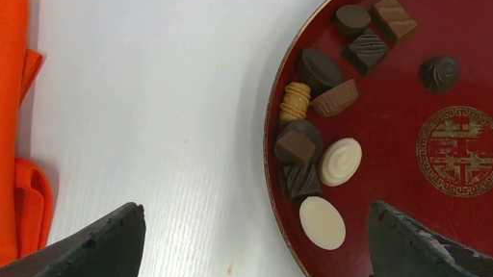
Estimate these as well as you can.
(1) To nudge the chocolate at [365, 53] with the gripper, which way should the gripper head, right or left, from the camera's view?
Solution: right
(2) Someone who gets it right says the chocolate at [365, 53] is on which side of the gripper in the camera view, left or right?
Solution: right
